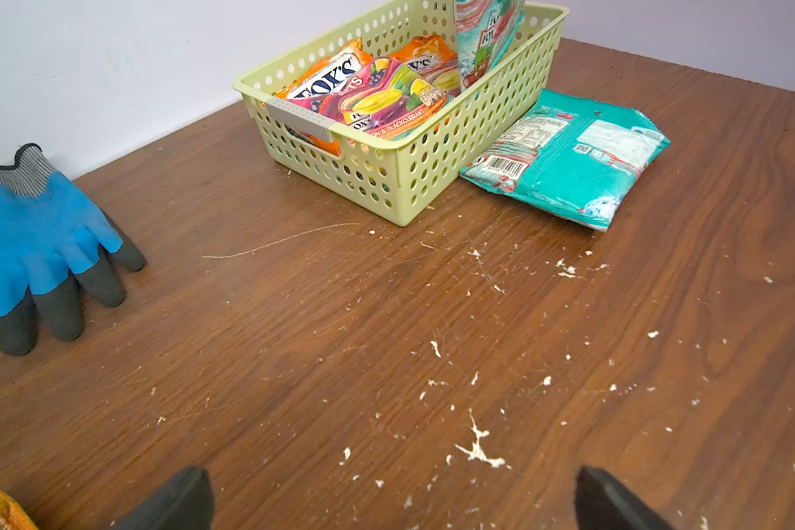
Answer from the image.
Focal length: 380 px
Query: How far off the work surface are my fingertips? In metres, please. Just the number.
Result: 0.129
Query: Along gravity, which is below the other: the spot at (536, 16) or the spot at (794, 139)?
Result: spot at (794, 139)
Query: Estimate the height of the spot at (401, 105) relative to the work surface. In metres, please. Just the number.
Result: 0.053
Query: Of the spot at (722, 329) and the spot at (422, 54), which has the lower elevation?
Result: spot at (722, 329)
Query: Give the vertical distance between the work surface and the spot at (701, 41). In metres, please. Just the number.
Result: 0.017
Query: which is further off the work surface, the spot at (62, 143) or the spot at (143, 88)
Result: spot at (143, 88)
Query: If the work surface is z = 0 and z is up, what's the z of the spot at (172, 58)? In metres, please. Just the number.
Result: 0.064
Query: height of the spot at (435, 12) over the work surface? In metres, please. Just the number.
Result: 0.063
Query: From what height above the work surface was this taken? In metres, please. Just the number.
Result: 0.232
